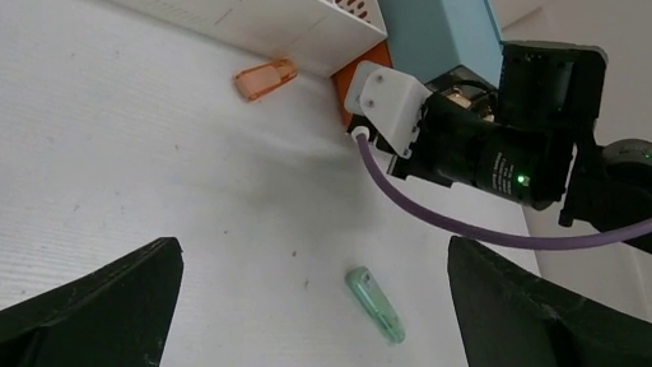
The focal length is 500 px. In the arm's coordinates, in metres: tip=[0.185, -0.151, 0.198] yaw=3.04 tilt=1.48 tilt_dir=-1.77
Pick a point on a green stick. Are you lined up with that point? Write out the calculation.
Green stick: at (375, 305)
Spot straight below the gripper: (61, 356)
Gap right in the image ≈ 0.258 m
Gap up in the image ≈ 0.087 m
Image right, in the arm's axes = (cos(yaw), sin(yaw)) = (cos(3.04), sin(3.04)) = (-0.995, 0.101)
Image up, in the arm's axes = (-sin(yaw), cos(yaw)) = (-0.101, -0.995)
Move = gap right * image right + gap up * image up = 0.258 * (-0.995, 0.101) + 0.087 * (-0.101, -0.995) = (-0.265, -0.061) m
Goal = tip + move = (0.185, -0.151) + (-0.265, -0.061) = (-0.080, -0.212) m
Length of the move = sqrt((-0.265)^2 + (-0.061)^2) = 0.272 m
Lined up (within 0.02 m)? 0.272 >= 0.02, so no
